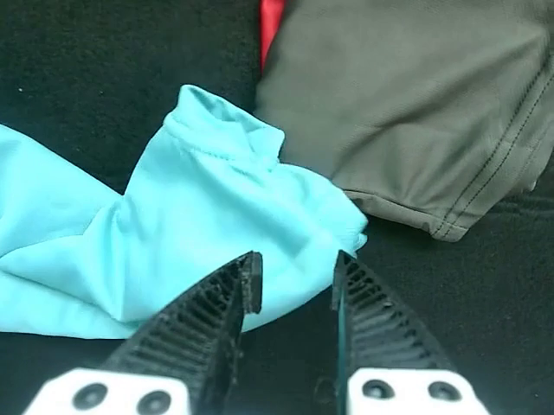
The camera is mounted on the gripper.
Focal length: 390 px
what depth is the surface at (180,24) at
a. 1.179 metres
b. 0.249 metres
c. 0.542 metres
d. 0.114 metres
b.
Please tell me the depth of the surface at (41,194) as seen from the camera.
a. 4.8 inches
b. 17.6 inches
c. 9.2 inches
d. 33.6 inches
c.
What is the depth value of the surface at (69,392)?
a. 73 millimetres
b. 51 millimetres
a.
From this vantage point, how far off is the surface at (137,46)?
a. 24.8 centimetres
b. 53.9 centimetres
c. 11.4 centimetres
a.
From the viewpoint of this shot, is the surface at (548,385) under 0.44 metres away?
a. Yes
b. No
a.
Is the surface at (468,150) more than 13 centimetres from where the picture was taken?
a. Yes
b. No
a.
